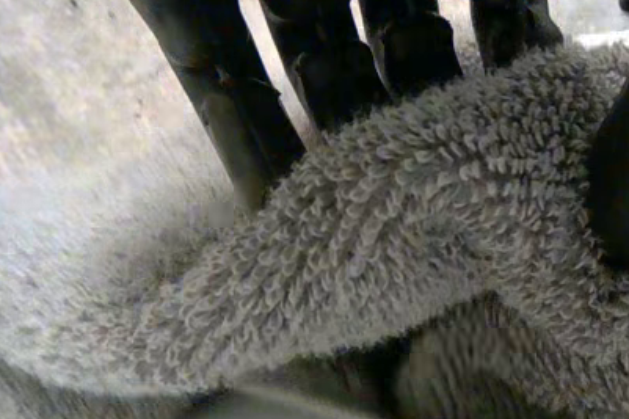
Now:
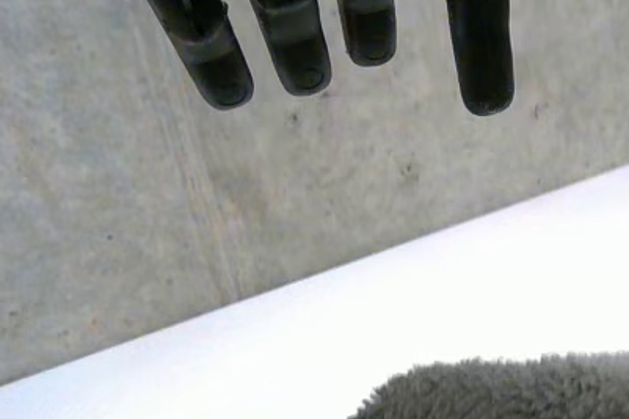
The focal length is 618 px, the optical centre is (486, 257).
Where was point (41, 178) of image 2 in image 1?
out of view
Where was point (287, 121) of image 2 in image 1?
[63, 7]
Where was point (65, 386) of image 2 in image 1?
out of view
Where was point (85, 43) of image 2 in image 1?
out of view
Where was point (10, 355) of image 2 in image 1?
out of view
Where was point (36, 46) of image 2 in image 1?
out of view
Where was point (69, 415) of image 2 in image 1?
out of view
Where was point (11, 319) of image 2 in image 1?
out of view
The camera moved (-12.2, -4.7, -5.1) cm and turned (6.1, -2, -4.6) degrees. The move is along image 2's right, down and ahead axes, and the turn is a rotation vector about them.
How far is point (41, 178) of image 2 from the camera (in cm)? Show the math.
Same point in image 1: out of view, so can't triangulate
Estimated depth: about 46.1 cm
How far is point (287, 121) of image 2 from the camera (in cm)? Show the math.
Same point in image 1: (63, 7)
Lens distortion: small
Without the rotation = (63, 7) rotated by (-6.1, 2, 4.6) degrees = (127, 55)
Disparity in x = 127 - 287 = -160 px
Pixels from centre = 127 - 486 = -359 px
Depth = (focal length * move right - pixels from centre * move ahead) / disparity = (618 * (-12.2) - (-359) * (-5.1)) / (-160) = (-7539.6 - 1830.9) / (-160) = -9370.5 / (-160) = 58.6 cm
